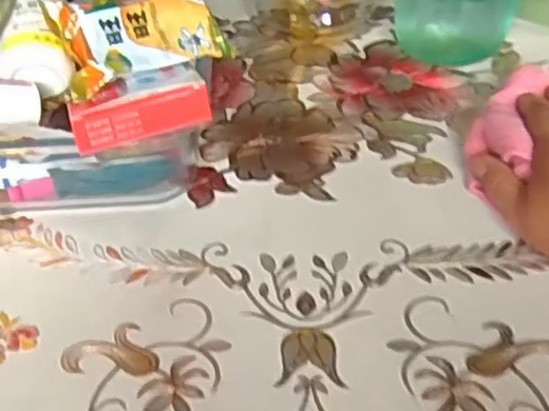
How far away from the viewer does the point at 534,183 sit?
402mm

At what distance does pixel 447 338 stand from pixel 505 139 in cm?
13.1

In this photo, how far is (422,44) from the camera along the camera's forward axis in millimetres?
545

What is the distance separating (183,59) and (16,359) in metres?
0.180

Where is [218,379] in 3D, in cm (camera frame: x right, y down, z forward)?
(-2.7, 8.3, 35.1)

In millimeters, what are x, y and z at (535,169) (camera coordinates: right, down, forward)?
(138, -20, 409)

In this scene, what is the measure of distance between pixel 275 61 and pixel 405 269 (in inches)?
8.81

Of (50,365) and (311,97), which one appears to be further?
(311,97)

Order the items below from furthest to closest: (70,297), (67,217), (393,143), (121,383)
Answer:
(393,143), (67,217), (70,297), (121,383)

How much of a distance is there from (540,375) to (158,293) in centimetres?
18.9

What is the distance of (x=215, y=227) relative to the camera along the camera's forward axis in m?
0.427

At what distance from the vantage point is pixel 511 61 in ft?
1.780

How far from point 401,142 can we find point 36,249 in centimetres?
23.6

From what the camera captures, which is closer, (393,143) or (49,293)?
(49,293)

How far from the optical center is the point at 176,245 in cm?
41.7

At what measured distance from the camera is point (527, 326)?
373mm

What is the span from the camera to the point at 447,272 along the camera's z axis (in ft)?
1.307

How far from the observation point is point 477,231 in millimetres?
420

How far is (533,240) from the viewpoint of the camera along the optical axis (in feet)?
1.306

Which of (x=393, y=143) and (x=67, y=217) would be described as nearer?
(x=67, y=217)

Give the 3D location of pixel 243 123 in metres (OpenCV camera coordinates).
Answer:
(-0.022, -0.055, 0.499)

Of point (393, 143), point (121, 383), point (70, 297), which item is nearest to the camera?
point (121, 383)

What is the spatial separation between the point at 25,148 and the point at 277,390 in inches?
7.44
